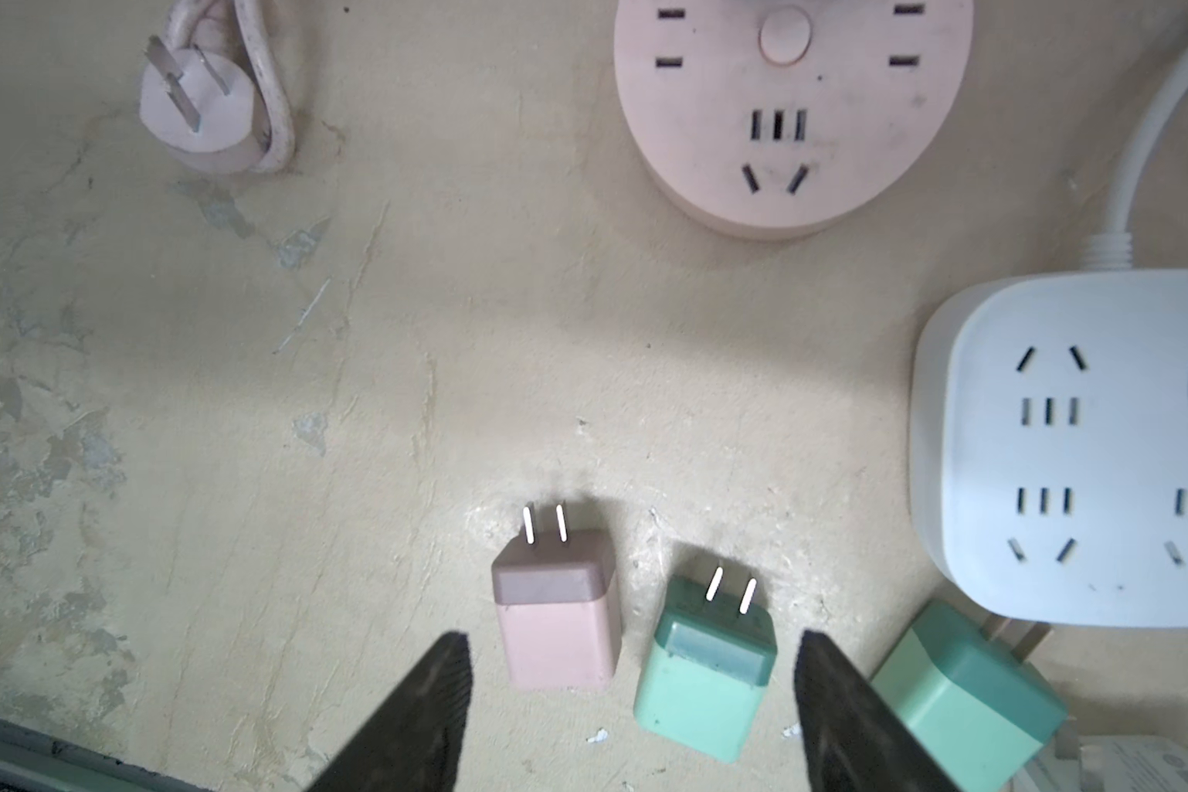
Which direction, right or left, would a robot push the pink plug at pixel <554, 614> to get it to the square white strip at pixel <1120, 446>?
right
Suppose the fingers open to 0.7 inches. Is the green plug at pixel <703, 671> too wide to slip between them?
yes
Toward the green plug at pixel <703, 671>: must the square white strip at pixel <1120, 446> shift left or right in the frame?
left
To get to the square white strip at pixel <1120, 446>, must the round pink strip at pixel <784, 181> move right or left in the picture?
right
To reach the round pink strip at pixel <784, 181>, which vertical direction in the picture must the green plug at pixel <703, 671> travel?
up
